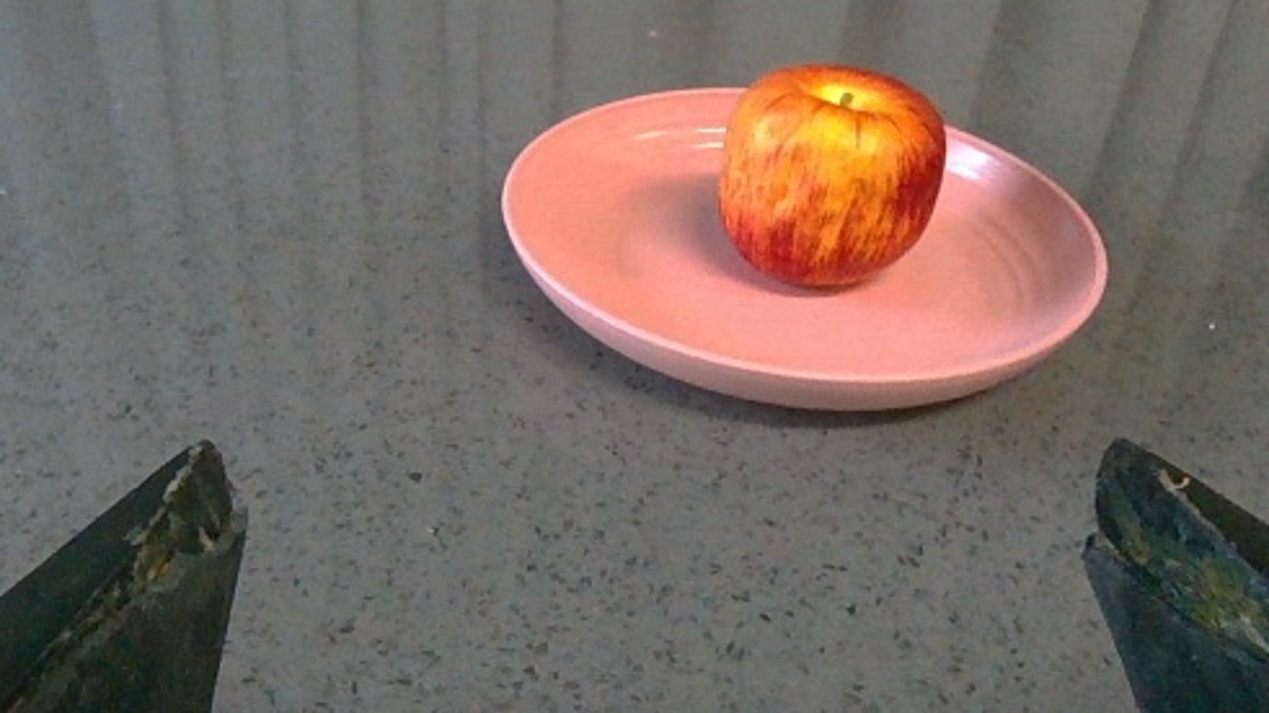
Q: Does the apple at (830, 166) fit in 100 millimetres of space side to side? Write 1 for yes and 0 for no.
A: 1
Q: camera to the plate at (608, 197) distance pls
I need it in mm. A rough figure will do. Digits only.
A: 383
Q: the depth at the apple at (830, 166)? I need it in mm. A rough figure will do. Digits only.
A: 299
